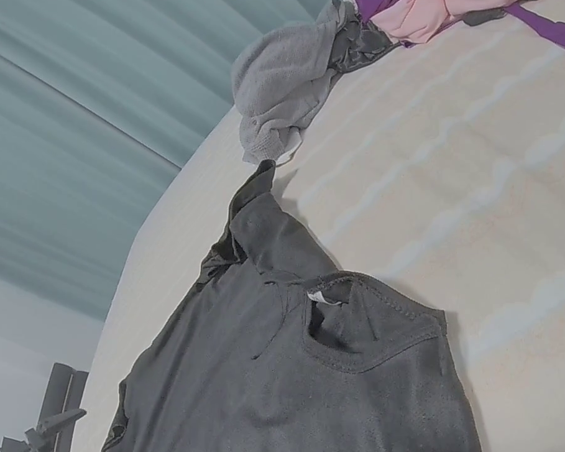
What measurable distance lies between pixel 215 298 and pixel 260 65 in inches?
13.15

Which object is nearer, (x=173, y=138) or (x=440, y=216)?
(x=440, y=216)

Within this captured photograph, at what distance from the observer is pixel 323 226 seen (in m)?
0.282

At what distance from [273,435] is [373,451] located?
0.085 meters

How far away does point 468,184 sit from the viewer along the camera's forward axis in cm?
18.2

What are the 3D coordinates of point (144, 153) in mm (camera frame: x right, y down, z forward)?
(-739, -405, 1751)

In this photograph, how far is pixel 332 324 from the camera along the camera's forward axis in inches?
7.88

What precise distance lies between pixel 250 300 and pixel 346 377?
0.495 ft

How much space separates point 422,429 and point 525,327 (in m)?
0.065

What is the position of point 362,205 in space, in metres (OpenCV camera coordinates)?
(0.062, -0.017, 0.254)

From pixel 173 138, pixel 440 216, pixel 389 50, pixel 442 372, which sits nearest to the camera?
pixel 442 372

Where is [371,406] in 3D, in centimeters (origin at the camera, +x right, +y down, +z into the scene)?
(4.4, 9.0, 14.1)

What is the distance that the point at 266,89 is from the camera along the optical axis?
453 mm

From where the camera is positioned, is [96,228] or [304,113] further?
[96,228]

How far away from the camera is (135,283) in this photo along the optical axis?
927mm

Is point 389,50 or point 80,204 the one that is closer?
point 389,50

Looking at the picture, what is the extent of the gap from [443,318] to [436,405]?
4.3cm

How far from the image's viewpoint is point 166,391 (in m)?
0.360

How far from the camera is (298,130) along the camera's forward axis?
1.544 ft

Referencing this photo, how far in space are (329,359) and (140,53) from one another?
1.704 metres

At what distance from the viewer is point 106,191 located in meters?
1.864

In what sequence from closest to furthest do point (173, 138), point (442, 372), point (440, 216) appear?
point (442, 372) < point (440, 216) < point (173, 138)

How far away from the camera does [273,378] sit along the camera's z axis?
217 mm
